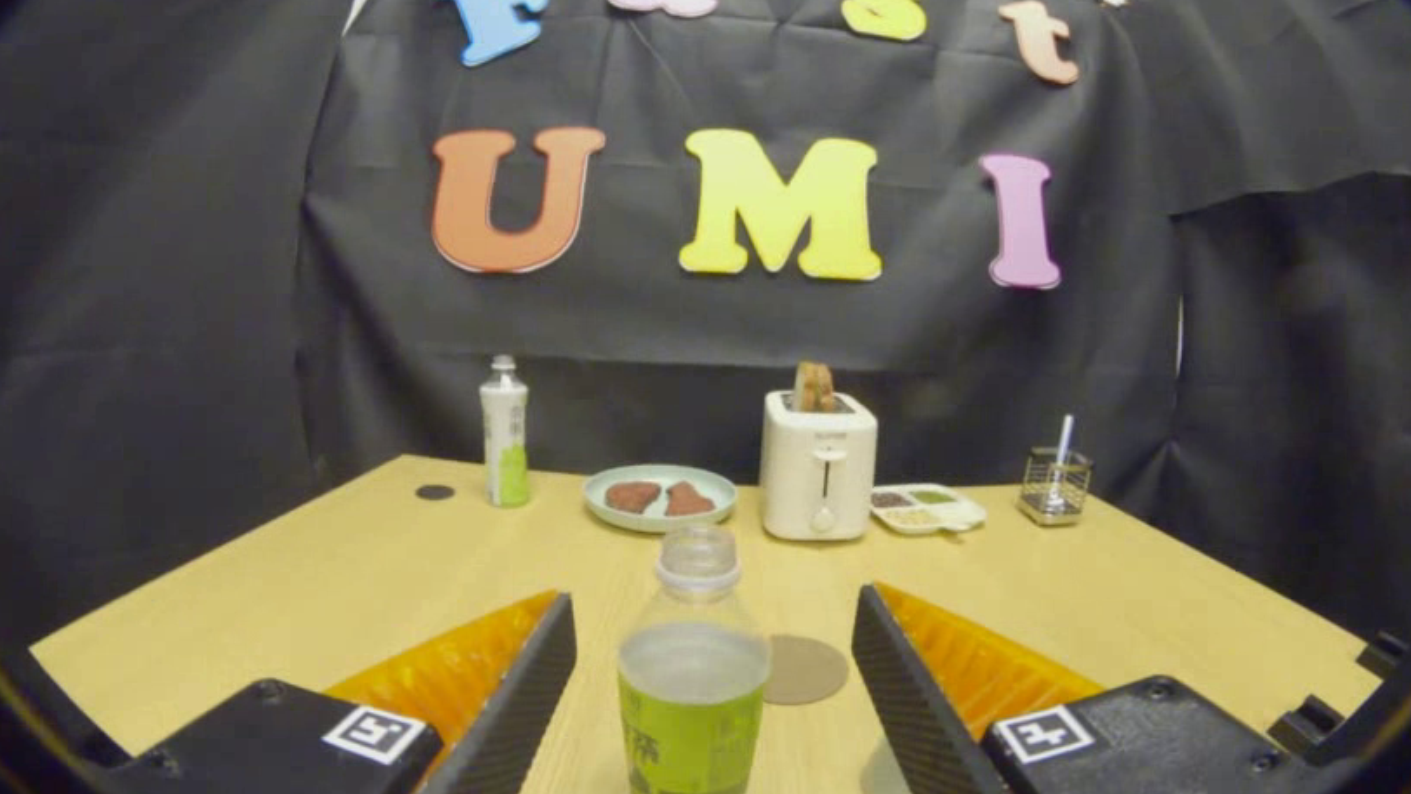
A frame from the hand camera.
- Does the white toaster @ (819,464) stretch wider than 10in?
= No
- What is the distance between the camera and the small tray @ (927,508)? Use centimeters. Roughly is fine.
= 71
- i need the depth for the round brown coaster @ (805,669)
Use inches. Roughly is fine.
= 14
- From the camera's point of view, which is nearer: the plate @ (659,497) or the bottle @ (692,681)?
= bottle
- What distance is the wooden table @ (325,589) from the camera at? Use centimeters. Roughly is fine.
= 36
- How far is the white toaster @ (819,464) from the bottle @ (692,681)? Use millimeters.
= 461
